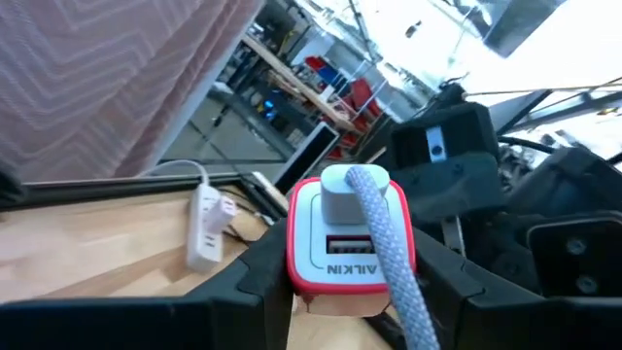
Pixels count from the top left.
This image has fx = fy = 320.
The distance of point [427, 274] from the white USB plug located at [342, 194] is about 1.1 inches.
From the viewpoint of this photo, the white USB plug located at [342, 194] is 3.0 inches away.
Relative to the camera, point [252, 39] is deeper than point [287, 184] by 16.6 inches.
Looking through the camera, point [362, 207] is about 3.0 inches away.
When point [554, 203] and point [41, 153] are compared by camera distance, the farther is point [41, 153].
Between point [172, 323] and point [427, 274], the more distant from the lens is point [427, 274].
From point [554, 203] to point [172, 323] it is 10.1 inches.
